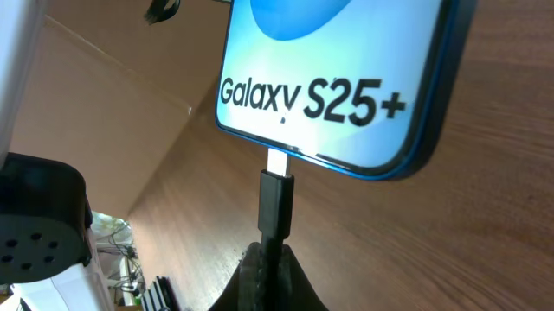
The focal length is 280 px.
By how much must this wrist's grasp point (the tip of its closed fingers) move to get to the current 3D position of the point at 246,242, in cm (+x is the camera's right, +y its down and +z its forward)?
(-4.9, 11.7, 39.1)

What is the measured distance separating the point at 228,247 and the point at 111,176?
50.9 cm

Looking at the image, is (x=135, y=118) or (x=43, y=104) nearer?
(x=43, y=104)

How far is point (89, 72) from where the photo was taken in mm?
693

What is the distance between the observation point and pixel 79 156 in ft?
2.48

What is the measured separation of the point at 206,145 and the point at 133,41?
0.33 meters

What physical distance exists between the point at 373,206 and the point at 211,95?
2.040ft

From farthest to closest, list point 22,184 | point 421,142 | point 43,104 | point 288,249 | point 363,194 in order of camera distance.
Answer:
point 43,104
point 363,194
point 22,184
point 288,249
point 421,142

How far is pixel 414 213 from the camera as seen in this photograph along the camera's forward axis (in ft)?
1.08

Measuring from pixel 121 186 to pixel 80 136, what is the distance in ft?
0.61

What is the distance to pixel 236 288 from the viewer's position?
63mm

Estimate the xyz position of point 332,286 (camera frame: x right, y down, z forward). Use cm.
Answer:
(7.4, 16.7, 35.4)

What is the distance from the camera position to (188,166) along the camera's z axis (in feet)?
2.43

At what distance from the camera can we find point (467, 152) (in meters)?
0.32

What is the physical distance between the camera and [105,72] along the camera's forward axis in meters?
0.71

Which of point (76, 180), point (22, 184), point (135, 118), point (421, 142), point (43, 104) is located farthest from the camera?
point (135, 118)

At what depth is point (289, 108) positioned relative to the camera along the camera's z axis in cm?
6.9

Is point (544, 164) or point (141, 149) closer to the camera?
point (544, 164)

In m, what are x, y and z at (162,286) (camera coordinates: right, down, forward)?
(-0.230, 0.270, 0.571)

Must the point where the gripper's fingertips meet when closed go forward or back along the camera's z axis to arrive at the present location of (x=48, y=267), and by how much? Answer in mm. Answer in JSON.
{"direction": "forward", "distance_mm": 118}

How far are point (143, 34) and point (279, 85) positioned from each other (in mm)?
785

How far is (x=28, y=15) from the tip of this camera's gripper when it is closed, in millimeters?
197

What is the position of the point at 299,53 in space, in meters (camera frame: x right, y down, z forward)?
(0.006, -0.024, 0.068)

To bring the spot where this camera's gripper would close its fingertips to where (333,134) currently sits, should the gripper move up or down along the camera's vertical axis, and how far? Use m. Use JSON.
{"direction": "up", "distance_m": 0.039}

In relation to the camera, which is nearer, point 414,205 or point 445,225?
point 445,225

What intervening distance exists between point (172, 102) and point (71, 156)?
0.995 feet

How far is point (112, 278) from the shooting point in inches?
86.85
